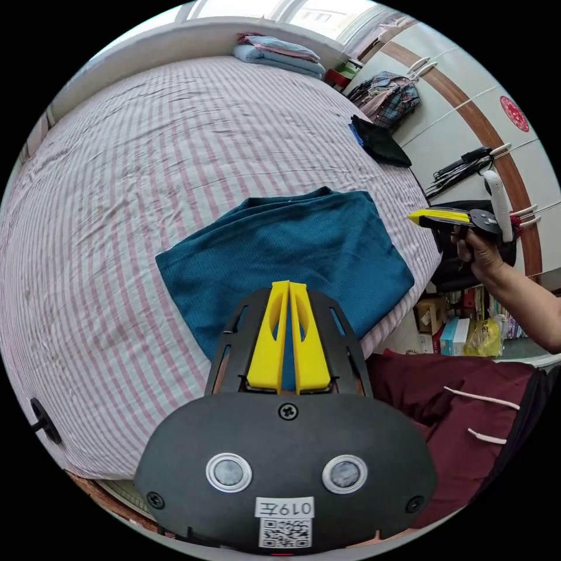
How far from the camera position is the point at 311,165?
1.331 feet

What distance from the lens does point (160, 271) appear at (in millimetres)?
239

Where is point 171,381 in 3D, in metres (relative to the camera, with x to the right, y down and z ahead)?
(-0.211, 0.181, 0.231)

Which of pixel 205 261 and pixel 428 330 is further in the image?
pixel 428 330

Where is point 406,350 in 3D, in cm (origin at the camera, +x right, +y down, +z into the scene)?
(132.8, 72.5, 140.8)

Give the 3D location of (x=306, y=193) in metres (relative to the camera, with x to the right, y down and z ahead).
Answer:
(0.056, -0.229, 0.378)

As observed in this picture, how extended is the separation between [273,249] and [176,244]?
0.191 meters

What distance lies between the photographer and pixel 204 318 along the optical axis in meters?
0.249

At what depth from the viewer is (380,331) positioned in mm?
387

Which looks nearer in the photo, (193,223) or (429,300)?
(193,223)

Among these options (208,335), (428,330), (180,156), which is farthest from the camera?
(428,330)

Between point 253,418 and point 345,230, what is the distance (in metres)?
0.430

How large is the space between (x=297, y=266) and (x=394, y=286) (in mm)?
286

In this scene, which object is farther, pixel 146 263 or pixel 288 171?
pixel 288 171

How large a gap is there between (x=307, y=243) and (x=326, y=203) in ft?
0.475

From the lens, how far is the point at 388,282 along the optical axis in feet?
1.284

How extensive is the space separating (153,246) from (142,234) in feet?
0.137

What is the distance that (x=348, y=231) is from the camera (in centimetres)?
39.7

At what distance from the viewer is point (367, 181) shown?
49.2 centimetres

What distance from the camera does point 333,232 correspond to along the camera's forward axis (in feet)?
1.223

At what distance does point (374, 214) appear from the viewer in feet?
1.430

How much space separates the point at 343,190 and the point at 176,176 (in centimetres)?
45.5

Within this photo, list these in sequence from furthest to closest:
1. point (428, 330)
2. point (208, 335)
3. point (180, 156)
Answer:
point (428, 330) > point (180, 156) > point (208, 335)
